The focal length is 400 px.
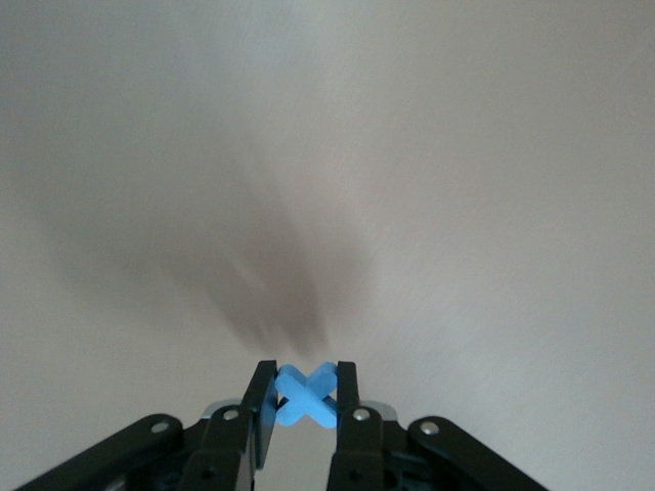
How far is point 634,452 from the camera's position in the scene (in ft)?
0.663

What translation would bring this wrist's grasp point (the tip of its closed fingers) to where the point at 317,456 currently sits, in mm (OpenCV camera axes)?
(4, 41, 33)

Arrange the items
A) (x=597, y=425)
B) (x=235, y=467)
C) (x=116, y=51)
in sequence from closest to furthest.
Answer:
(x=235, y=467)
(x=116, y=51)
(x=597, y=425)

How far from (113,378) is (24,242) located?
7.4 centimetres

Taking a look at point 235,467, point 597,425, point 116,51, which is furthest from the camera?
point 597,425

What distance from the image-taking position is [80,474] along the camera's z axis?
0.091 m

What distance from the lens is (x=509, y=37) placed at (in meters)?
0.171

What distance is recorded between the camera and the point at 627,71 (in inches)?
6.88

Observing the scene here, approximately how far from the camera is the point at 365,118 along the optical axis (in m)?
0.175

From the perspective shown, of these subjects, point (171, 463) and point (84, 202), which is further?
point (84, 202)

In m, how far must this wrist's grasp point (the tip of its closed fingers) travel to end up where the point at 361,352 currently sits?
0.038

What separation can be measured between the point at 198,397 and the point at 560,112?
8.44 inches

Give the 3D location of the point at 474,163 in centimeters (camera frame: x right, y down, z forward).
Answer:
(6.5, -3.9, 17.9)

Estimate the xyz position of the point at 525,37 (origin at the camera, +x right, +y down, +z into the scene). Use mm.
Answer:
(85, -93, 171)

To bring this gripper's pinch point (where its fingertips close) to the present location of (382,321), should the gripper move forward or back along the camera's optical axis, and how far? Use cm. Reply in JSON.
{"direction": "forward", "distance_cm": 2.4}

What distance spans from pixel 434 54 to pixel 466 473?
0.159 metres

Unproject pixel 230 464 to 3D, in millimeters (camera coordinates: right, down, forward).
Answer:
(-22, 48, 88)

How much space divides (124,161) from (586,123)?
0.208 metres

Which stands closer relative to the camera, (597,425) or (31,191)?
(31,191)

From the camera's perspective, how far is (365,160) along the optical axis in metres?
0.177

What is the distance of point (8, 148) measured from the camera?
6.76 inches

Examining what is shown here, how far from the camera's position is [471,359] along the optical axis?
0.631 ft

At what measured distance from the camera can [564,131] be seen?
0.583 feet

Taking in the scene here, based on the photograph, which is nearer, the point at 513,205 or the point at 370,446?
the point at 370,446

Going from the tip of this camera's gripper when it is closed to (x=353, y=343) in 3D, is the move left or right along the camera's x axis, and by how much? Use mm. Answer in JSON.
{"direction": "right", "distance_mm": 21}

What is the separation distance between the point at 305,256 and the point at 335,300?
25 millimetres

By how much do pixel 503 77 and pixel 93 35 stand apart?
17.7 cm
